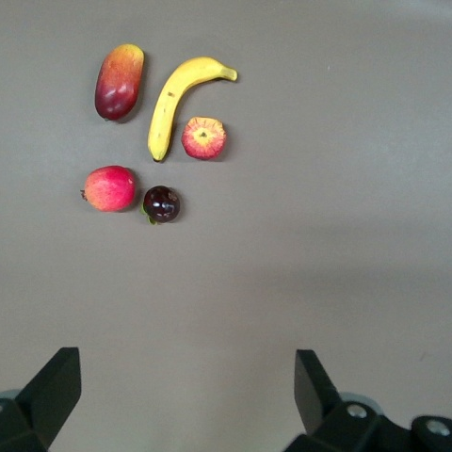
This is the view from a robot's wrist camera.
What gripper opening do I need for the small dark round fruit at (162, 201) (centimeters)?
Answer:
around 6 centimeters
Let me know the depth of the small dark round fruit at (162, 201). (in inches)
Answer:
around 23 inches
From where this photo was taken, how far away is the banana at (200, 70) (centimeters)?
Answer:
around 57 centimeters
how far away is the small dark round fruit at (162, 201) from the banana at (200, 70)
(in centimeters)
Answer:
around 21 centimeters
